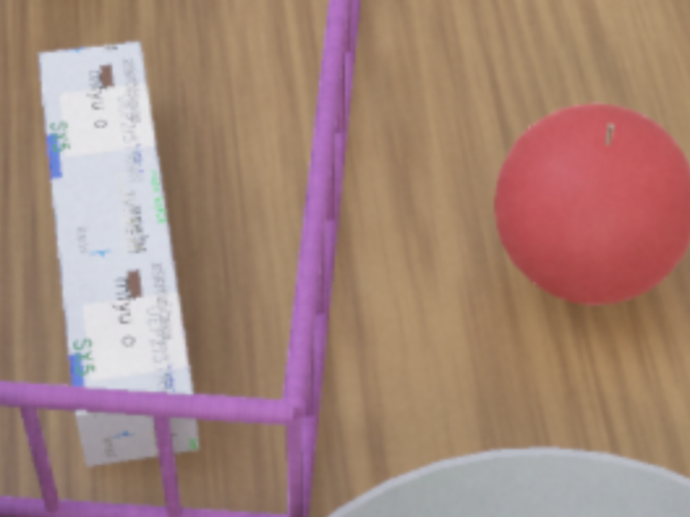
Which is at a greater distance from the camera, the point at column 137, row 113 or the point at column 296, row 374? Reply in plain English. The farther one is the point at column 137, row 113.
The point at column 14, row 147: less than 200 cm from camera? Write 1 for yes and 0 for no. 1
How far back from the lens is the point at column 205, row 259? Reply in plain English. About 74.9 cm from the camera.
For this image, determine the depth of the point at column 544, row 249. Reply in plain English. 69.2 cm, roughly.
Has the point at column 27, row 173 got more than 200 cm of space between it and the camera? Write 1 for yes and 0 for no. 0
What's the depth to the point at column 591, row 152? Reply in plain English. Looks like 68.7 cm.
